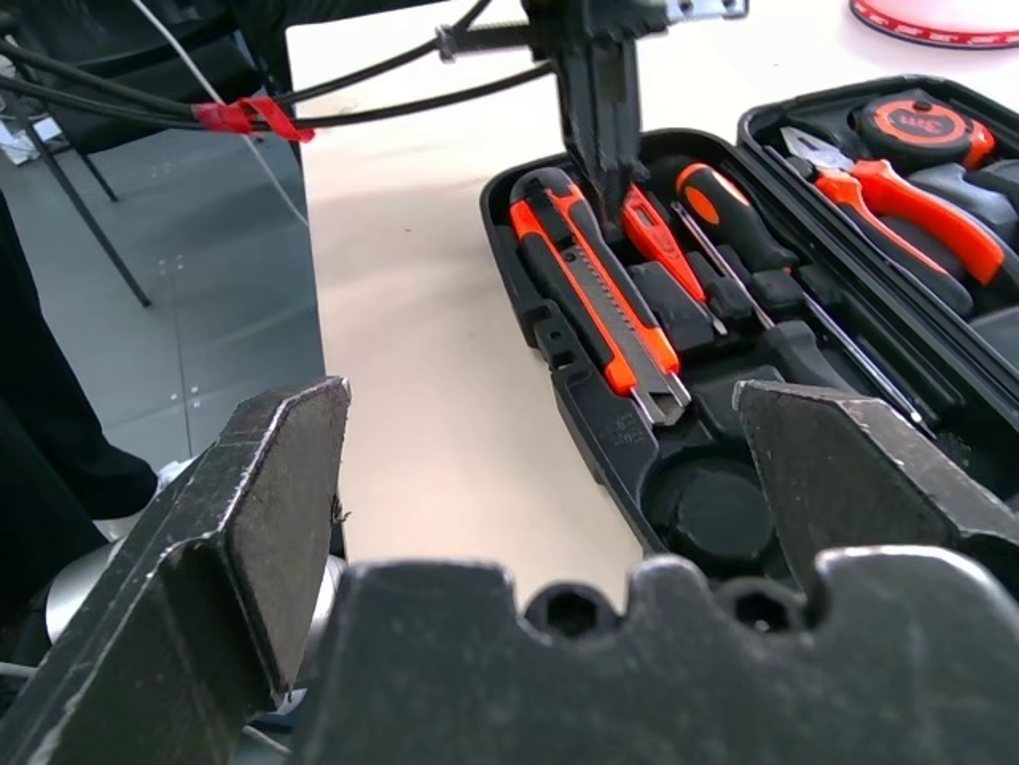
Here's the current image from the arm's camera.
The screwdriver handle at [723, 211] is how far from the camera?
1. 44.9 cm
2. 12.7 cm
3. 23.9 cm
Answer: 3.
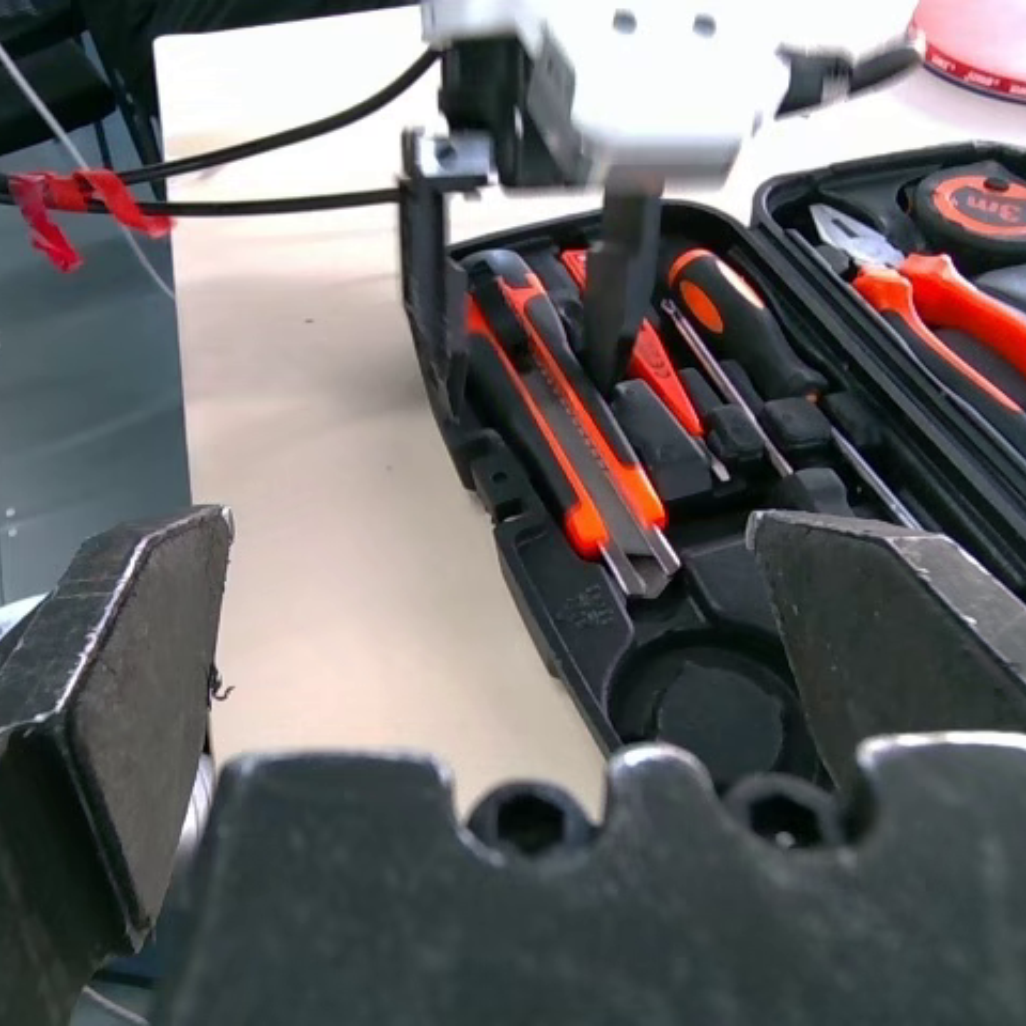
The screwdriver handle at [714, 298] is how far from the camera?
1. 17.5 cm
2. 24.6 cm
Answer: 2.
